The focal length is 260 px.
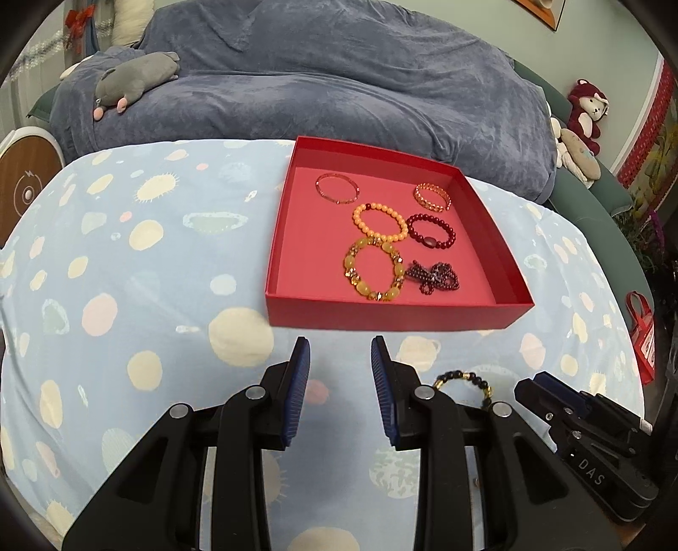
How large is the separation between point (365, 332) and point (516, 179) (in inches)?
41.24

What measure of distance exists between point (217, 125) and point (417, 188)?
67.0cm

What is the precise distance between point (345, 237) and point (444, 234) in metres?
0.132

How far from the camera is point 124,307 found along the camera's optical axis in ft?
0.575

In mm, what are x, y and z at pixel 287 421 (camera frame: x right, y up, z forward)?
(-16, -45, 71)

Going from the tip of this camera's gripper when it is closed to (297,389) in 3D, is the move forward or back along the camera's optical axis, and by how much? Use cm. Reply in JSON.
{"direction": "back", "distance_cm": 4.0}

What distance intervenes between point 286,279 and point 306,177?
0.540 feet

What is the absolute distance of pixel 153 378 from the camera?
151 millimetres

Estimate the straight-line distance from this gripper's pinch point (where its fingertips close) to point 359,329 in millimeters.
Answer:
78

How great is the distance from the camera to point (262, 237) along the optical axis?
252mm

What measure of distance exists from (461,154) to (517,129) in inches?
18.35

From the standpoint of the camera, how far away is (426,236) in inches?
11.77

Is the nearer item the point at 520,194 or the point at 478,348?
the point at 478,348

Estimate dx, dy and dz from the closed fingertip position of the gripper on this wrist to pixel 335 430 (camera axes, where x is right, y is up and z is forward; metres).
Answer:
(-0.003, -0.075, 0.030)

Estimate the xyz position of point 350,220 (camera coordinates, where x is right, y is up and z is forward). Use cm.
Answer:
(1.2, 6.2, 28.9)

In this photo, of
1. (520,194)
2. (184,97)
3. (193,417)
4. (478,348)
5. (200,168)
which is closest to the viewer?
(193,417)

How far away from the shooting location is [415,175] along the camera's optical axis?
35.1 centimetres

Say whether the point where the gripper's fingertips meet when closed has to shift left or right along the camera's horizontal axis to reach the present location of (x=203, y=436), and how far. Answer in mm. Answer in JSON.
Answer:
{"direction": "left", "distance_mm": 43}

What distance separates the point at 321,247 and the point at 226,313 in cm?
11.2

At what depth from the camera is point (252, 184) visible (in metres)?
0.300

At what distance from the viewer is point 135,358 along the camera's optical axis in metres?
0.154

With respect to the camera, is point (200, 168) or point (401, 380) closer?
point (401, 380)

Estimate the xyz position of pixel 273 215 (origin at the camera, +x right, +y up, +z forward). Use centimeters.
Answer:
(-7.3, 6.6, 27.3)

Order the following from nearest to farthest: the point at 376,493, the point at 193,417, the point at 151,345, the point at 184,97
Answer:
the point at 193,417
the point at 376,493
the point at 151,345
the point at 184,97

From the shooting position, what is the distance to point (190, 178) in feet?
0.958

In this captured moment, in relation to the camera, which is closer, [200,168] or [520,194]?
[200,168]

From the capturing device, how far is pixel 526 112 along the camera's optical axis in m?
0.850
